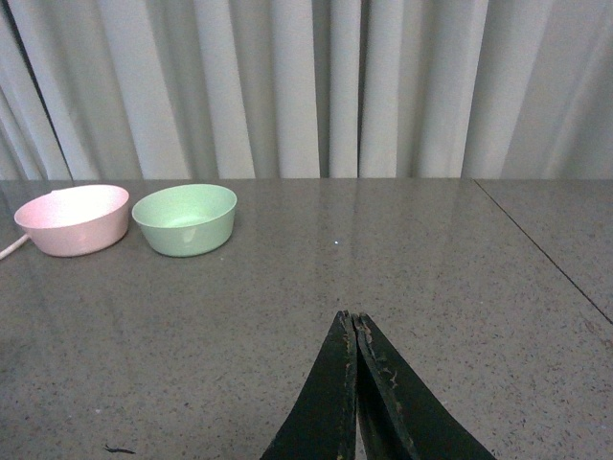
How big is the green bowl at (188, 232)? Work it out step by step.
True size ~ 9.9 cm
Edges: (142, 229), (234, 211)
Apparent size = sqrt((234 - 142)**2 + (229 - 211)**2) = 94 px
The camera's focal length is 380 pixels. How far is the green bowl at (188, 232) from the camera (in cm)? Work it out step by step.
Distance = focal length * true size / apparent size = 380 * 9.9 / 94 = 40.0 cm
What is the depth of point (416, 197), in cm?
56.6
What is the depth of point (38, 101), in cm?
58.6
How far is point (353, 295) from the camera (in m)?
0.367
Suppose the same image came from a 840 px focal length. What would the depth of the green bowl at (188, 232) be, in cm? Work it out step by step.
Distance = focal length * true size / apparent size = 840 * 9.9 / 94 = 88.5 cm
